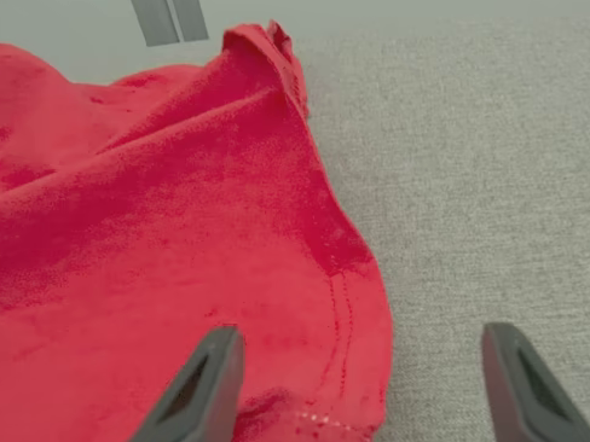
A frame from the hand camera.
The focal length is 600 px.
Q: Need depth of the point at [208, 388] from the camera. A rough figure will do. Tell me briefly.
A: The camera sees the point at [208, 388] at a depth of 9 cm.
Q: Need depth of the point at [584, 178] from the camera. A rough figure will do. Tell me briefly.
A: The camera sees the point at [584, 178] at a depth of 23 cm.
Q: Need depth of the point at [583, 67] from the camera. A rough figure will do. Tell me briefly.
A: The camera sees the point at [583, 67] at a depth of 30 cm.
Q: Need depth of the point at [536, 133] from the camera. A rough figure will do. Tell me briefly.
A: The camera sees the point at [536, 133] at a depth of 26 cm.
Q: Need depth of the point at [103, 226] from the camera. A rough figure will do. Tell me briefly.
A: The camera sees the point at [103, 226] at a depth of 21 cm.
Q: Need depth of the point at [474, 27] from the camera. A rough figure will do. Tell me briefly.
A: The camera sees the point at [474, 27] at a depth of 37 cm.
